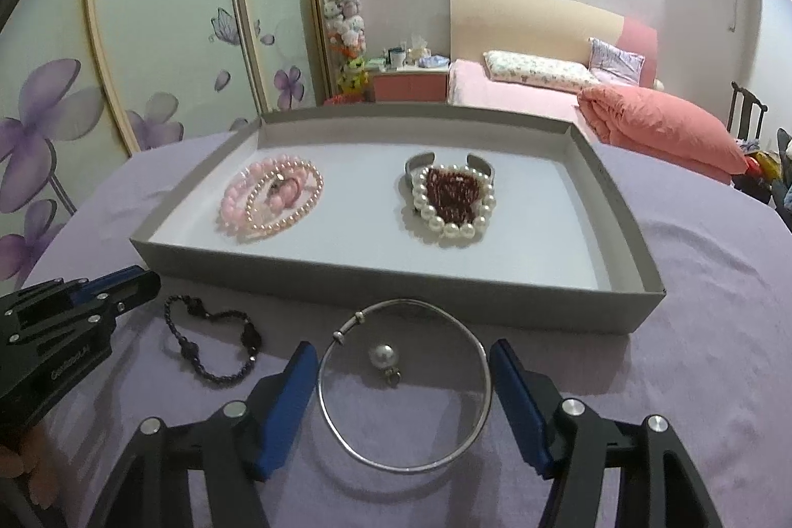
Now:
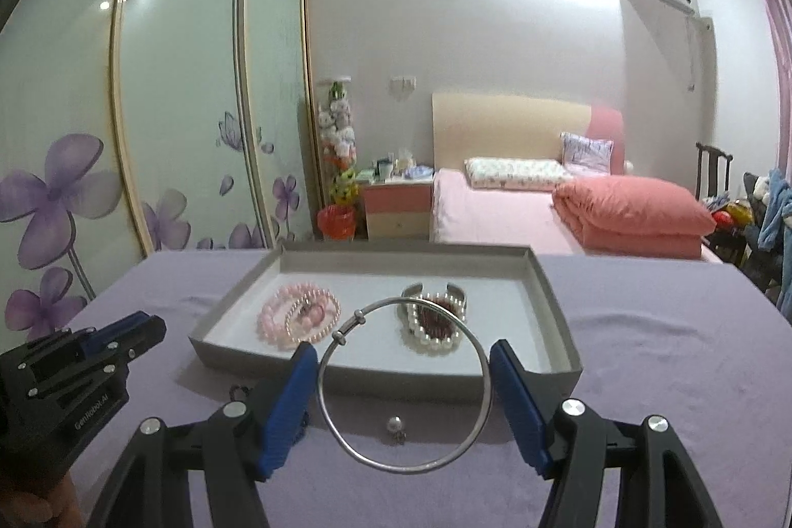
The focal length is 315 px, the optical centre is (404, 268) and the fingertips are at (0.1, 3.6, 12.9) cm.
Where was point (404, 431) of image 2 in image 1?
[397, 368]
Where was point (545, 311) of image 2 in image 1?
[598, 205]
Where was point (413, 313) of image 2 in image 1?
[421, 187]
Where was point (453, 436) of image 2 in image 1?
[465, 378]
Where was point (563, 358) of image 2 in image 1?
[629, 272]
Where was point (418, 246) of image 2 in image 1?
[431, 110]
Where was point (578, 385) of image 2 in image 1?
[653, 312]
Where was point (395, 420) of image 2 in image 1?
[385, 350]
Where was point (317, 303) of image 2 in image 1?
[292, 177]
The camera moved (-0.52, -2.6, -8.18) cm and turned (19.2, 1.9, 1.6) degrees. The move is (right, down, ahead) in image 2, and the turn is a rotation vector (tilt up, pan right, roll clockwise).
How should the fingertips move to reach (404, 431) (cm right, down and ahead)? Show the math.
Same point in image 1: (397, 368)
Lens distortion: too large to triangulate
Depth by eye: about 19.4 cm
Right of the camera: about 0.0 cm
Down from the camera: about 11.1 cm
Offset = (right, down, depth) - fingertips = (0.0, 11.1, 19.4) - (0.1, 3.6, 12.9) = (-0.1, 7.5, 6.5) cm
Between the fingers? no
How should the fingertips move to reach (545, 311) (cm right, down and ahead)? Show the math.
Same point in image 1: (598, 205)
Lens distortion: too large to triangulate
Depth by eye: about 27.9 cm
Right of the camera: about 13.5 cm
Down from the camera: about 4.1 cm
Offset = (right, down, depth) - fingertips = (13.5, 4.1, 27.9) - (0.1, 3.6, 12.9) = (13.4, 0.5, 15.0) cm
Between the fingers? no
